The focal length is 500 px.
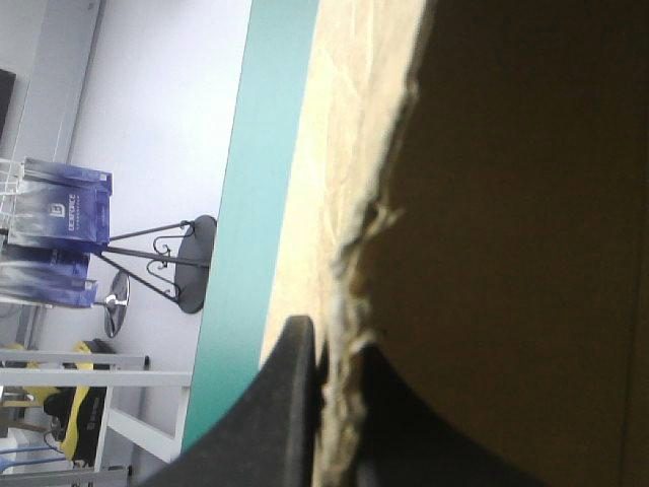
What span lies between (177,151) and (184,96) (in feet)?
1.351

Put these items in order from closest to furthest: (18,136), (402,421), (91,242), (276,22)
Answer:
(402,421) → (276,22) → (91,242) → (18,136)

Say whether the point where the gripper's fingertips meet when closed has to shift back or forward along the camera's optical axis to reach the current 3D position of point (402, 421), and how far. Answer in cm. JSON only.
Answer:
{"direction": "back", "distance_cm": 4.7}

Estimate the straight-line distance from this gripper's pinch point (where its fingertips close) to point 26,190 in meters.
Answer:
2.923

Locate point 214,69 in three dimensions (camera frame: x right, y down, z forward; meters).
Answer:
(-0.684, -0.964, 3.247)

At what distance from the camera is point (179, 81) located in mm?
3586

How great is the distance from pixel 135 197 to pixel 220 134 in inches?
43.99

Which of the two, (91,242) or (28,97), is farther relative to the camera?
(28,97)

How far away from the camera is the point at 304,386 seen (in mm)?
85

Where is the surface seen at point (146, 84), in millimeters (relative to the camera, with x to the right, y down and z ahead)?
(-1395, -1077, 4050)

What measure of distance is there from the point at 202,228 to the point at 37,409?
7.762 feet

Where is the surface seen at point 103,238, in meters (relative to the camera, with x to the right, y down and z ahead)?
(-1.212, 0.113, 2.825)

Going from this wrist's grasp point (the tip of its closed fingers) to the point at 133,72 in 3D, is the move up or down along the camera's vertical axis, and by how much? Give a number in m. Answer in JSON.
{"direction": "up", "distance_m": 1.284}

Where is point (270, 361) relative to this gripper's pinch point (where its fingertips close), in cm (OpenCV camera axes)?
(-1.1, -0.5, -2.7)

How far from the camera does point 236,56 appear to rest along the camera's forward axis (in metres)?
3.055

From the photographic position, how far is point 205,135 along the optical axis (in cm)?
314.7

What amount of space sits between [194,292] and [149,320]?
1.932 feet

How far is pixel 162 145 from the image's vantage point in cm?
357.1

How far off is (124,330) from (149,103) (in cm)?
172.4

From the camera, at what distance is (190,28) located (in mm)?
3644

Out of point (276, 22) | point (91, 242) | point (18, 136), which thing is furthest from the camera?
point (18, 136)

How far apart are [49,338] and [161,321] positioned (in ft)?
7.517

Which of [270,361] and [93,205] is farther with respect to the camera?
[93,205]

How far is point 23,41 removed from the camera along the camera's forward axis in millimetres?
4172

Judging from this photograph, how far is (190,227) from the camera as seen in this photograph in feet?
10.436

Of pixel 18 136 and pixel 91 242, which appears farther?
pixel 18 136

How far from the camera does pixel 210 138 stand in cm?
308.5
